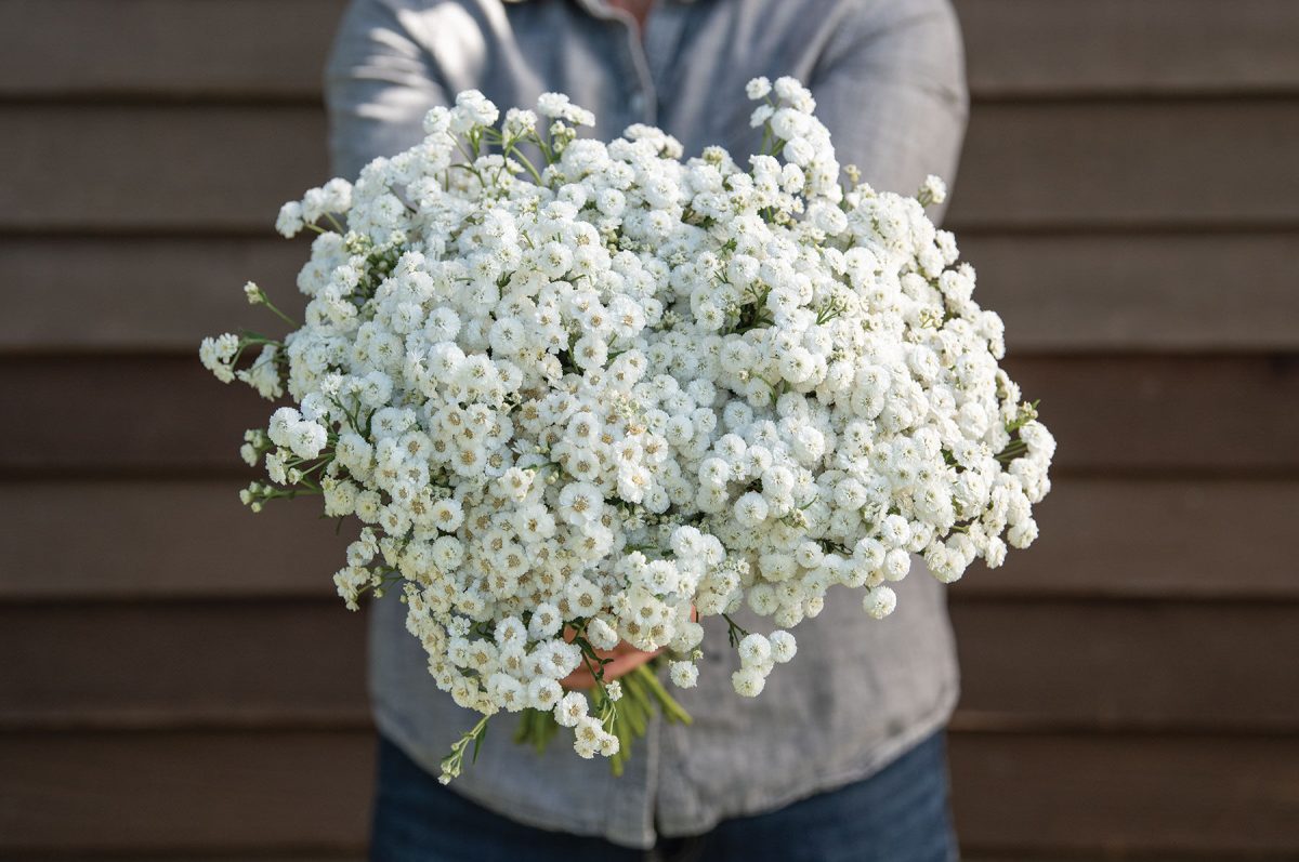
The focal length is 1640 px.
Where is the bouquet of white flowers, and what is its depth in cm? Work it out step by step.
Position in the image: (635, 402)
Edges: (207, 363), (1045, 428)
Span in pixels = sqrt((1045 - 207)^2 + (428 - 363)^2) = 841 px
Actual span ≈ 36.0 cm
Depth = focal length * actual span / span in pixels = 1640 * 36.0 / 841 = 70.2 cm
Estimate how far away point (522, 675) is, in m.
0.689
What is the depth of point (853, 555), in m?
0.694
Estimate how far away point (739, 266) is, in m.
0.696
